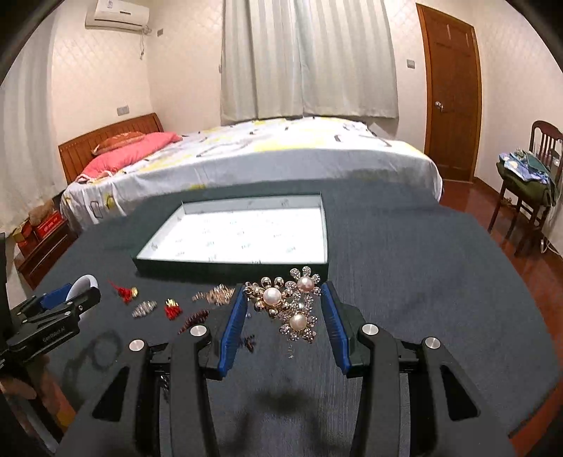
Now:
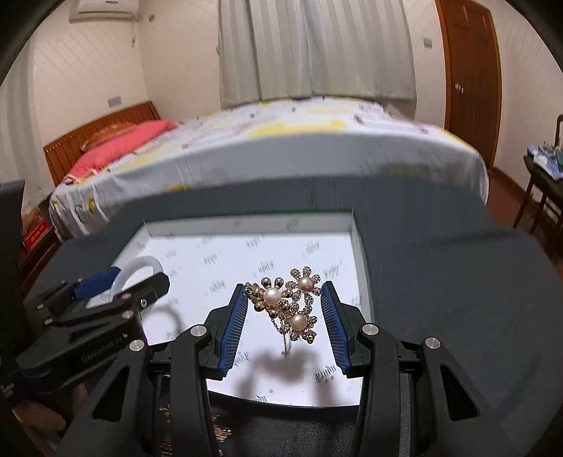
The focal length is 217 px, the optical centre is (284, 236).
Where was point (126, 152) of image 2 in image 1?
[138, 158]
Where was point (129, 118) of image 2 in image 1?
[136, 128]
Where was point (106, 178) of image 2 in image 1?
[127, 177]
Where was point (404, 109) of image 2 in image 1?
[386, 127]
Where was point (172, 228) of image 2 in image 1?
[204, 207]
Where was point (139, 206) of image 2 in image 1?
[163, 199]
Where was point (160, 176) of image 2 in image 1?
[180, 178]
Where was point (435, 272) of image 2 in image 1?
[373, 226]
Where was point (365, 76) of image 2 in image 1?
[351, 97]
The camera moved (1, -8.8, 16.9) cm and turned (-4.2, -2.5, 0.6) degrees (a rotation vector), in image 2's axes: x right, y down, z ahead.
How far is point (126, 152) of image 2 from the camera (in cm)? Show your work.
Same point in image 1: (138, 158)
Lens distortion: too large to triangulate
Depth ≈ 99.0 cm
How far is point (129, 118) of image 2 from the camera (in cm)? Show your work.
Same point in image 1: (136, 128)
Lens distortion: too large to triangulate
Depth ≈ 141.1 cm
